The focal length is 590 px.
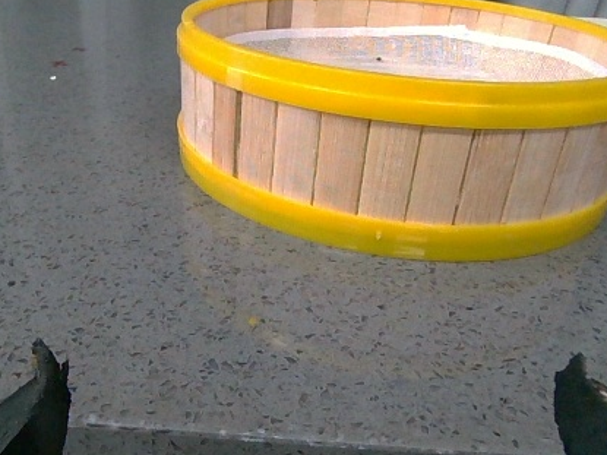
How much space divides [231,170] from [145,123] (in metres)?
0.12

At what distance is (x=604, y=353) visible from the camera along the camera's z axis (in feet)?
0.62

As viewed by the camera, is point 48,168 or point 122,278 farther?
point 48,168

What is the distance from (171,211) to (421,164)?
0.10 metres

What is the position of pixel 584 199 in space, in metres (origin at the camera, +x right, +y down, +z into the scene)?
(0.111, -0.011, 0.241)

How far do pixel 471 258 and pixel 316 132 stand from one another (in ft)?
0.25

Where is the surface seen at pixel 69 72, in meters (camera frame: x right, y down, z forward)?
(-0.174, -0.115, 0.427)

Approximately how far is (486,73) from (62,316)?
291 mm

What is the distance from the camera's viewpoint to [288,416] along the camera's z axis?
0.502 feet

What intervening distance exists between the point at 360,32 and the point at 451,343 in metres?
0.27

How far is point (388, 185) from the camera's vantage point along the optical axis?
0.706ft

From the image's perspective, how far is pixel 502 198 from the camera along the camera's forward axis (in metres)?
0.22

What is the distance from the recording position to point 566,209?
9.31 inches

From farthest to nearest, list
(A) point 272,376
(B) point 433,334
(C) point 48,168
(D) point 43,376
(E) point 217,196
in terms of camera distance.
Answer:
(C) point 48,168 → (E) point 217,196 → (B) point 433,334 → (A) point 272,376 → (D) point 43,376

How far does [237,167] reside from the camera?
0.24 metres

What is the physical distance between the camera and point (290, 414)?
0.15m

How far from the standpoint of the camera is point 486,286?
0.712ft

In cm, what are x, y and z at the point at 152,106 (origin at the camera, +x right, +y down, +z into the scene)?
(-9.6, -7.7, 36.9)

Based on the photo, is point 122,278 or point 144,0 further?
point 144,0

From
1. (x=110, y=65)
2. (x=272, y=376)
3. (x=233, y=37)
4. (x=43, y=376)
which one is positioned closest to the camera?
(x=43, y=376)

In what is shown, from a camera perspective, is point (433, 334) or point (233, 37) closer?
point (433, 334)

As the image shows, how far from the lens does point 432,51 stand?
0.39 metres

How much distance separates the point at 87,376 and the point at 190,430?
0.04m
